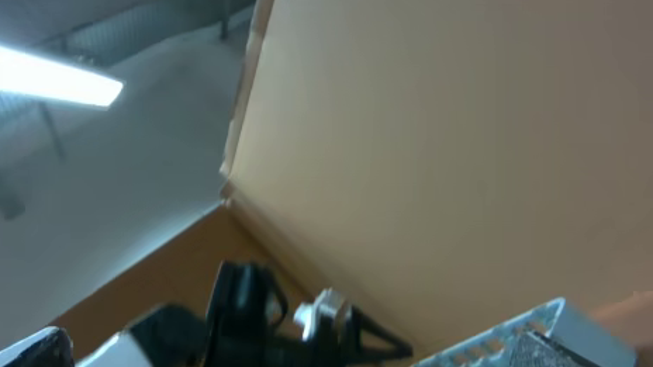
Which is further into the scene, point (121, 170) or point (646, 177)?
Comparing point (121, 170) with point (646, 177), the object at greater depth is point (121, 170).
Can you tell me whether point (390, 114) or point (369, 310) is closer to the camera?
From the camera's viewpoint, the closer of point (390, 114) and point (369, 310) is point (390, 114).
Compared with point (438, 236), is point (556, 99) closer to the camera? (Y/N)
Y
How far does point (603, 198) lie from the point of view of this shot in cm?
In this image, the depth of point (603, 198) is roughly 65.2 cm.
